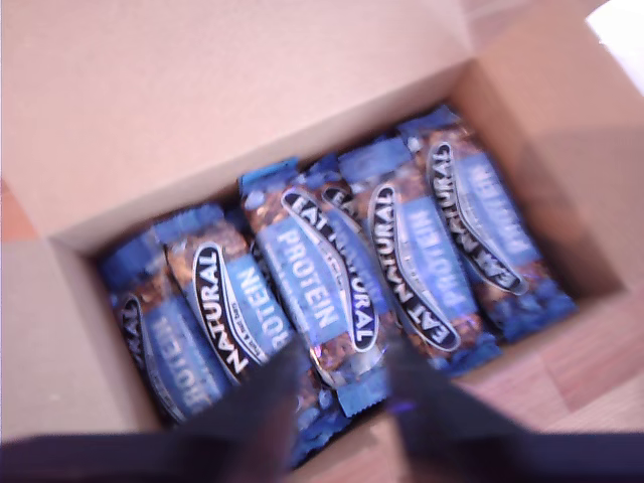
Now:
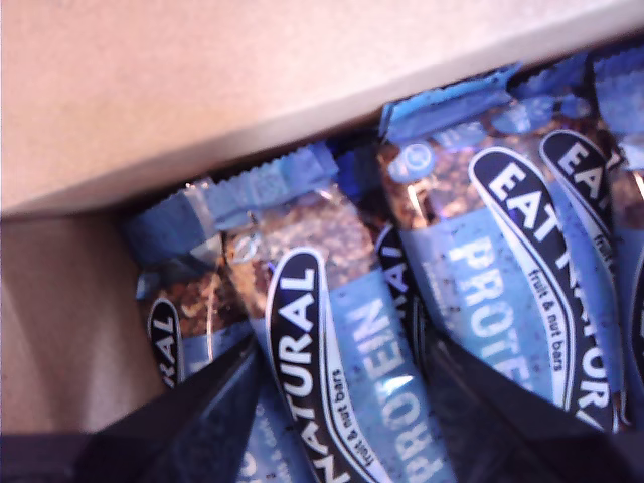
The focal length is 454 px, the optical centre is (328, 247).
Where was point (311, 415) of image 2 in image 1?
[222, 328]
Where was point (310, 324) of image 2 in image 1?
[217, 279]
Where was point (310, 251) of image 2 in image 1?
[213, 245]
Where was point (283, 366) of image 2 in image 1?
[204, 304]
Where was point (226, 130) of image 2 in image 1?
[169, 182]
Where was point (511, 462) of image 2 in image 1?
on the gripper
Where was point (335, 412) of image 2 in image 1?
[235, 324]
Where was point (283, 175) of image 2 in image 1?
[195, 217]
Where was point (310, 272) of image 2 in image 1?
[214, 253]
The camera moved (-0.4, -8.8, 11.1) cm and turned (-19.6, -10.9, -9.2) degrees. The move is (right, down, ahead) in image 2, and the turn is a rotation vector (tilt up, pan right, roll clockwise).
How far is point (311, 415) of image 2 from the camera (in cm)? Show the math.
Match in image 1: (222, 328)
Lens distortion: small
Corrected for the turn = (222, 328) rotated by (19.6, 10.9, 9.2) degrees = (312, 161)
Parallax in y = 161 - 415 = -254 px
Pixels from centre = 161 - 247 = -86 px
Depth = (focal length · move down - pixels from centre · move ahead) / parallax = (454 · (-8.8) - (-86) · 11.1) / (-254) = (-3995.2 - (-954.6)) / (-254) = -3040.6 / (-254) = 12.0 cm
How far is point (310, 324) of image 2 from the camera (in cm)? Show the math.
Match in image 1: (217, 279)
Lens distortion: small
Corrected for the turn = (217, 279) rotated by (19.6, 10.9, 9.2) degrees = (312, 110)
Parallax in y = 110 - 324 = -214 px
Pixels from centre = 110 - 247 = -137 px
Depth = (focal length · move down - pixels from centre · move ahead) / parallax = (454 · (-8.8) - (-137) · 11.1) / (-214) = (-3995.2 - (-1520.7)) / (-214) = -2474.5 / (-214) = 11.6 cm
